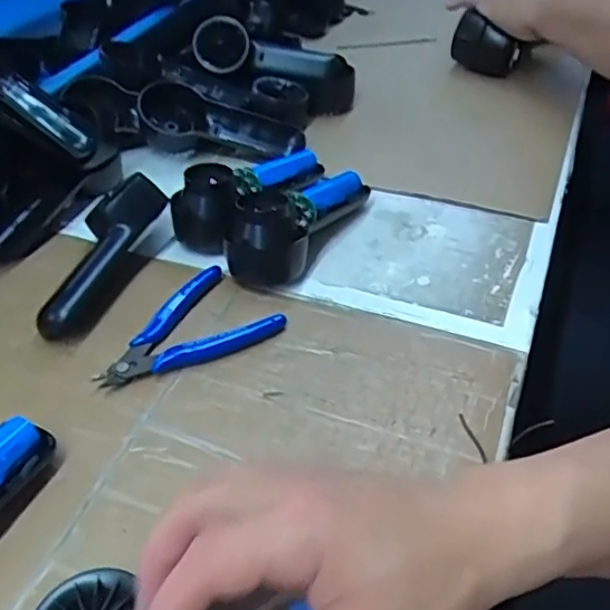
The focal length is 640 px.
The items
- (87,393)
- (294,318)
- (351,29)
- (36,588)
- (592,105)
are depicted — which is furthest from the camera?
(592,105)

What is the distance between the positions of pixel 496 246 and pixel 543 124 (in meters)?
0.258

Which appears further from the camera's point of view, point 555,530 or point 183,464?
point 183,464

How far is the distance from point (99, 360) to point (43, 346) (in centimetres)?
4.0

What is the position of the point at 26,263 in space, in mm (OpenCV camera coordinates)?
(-214, -32, 493)

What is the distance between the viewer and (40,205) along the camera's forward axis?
54.6cm

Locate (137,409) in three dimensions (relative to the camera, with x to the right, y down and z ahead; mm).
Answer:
(-101, 63, 388)

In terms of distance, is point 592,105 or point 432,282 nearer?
point 432,282

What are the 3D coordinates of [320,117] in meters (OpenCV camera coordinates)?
(0.016, -0.195, 0.666)

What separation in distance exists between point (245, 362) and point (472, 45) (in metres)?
0.495

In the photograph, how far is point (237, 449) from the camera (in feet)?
1.200

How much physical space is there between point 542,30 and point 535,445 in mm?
453

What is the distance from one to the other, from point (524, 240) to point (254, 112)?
0.916 ft

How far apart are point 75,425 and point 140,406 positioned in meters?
0.038

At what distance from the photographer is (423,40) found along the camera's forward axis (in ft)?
2.645

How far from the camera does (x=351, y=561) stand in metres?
0.226

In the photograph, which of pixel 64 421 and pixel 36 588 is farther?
pixel 64 421

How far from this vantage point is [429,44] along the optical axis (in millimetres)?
793

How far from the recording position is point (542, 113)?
27.38 inches

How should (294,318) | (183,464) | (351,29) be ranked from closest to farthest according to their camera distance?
1. (183,464)
2. (294,318)
3. (351,29)

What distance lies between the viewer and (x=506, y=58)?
2.336 feet

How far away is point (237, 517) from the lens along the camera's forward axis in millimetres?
241

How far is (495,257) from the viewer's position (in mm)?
491
